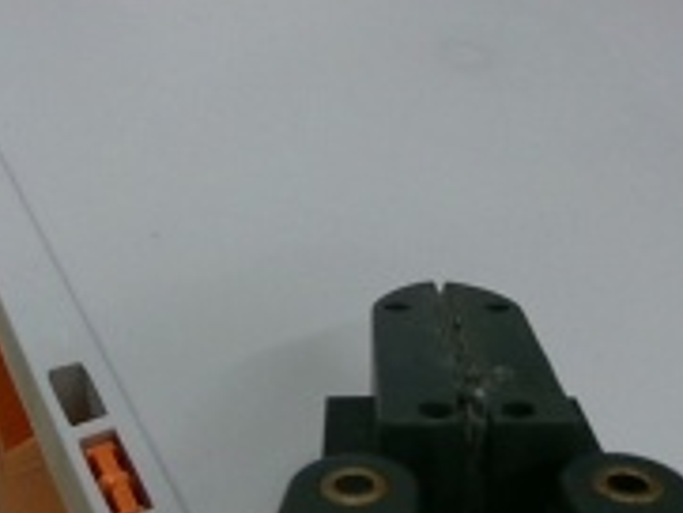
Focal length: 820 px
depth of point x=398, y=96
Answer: ~0.181 m
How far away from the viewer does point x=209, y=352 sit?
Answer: ~0.118 m
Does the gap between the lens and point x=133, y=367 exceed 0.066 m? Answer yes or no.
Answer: yes
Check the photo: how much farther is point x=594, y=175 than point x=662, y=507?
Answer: ~0.103 m
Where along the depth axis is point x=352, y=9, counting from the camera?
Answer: ~0.212 m
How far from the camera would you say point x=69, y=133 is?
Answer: ~0.152 m
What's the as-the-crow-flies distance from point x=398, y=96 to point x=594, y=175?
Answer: ~0.046 m
